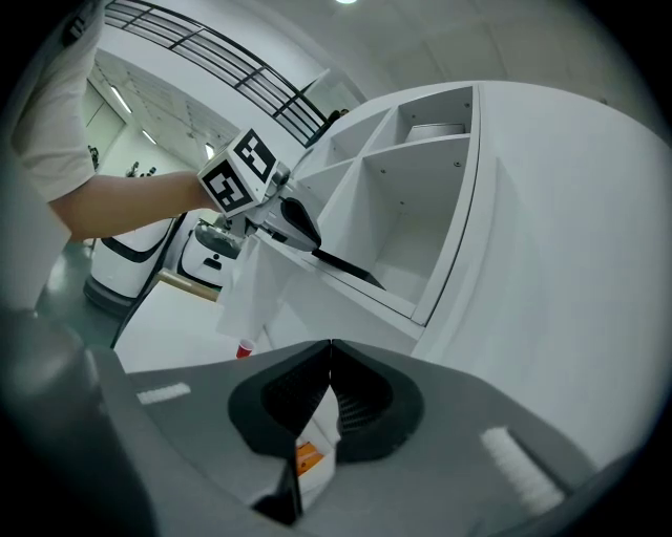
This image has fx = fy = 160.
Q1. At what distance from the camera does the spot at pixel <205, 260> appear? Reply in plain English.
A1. The camera is 1.155 m from the spot at pixel <205, 260>.

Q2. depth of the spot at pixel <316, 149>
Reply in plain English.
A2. It's about 0.712 m away.

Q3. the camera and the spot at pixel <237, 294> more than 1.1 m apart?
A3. nope

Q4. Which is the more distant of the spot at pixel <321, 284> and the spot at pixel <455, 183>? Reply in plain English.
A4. The farther one is the spot at pixel <321, 284>.

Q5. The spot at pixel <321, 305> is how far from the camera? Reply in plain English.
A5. About 0.576 m.

